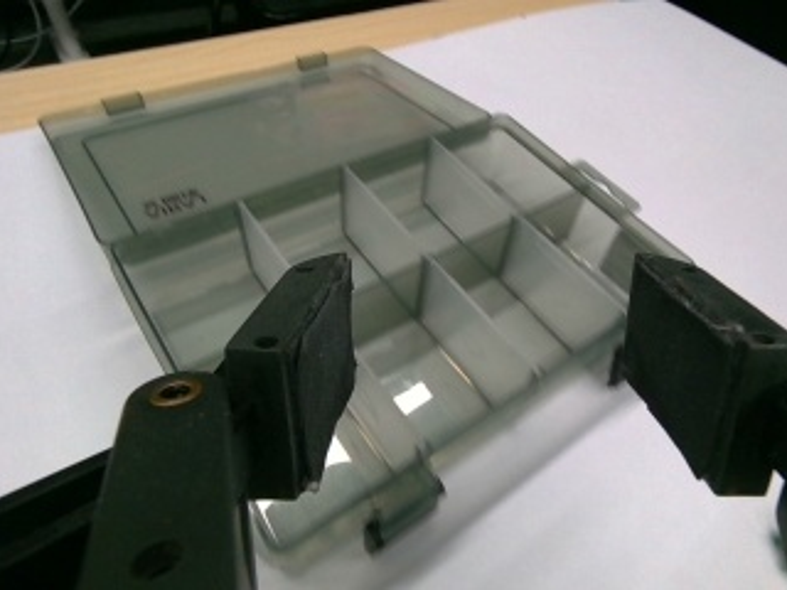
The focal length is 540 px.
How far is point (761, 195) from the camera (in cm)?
34.3
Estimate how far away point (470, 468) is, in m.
0.198
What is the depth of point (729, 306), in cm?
8.3
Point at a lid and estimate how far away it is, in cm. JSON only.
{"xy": [175, 153], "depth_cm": 26.6}
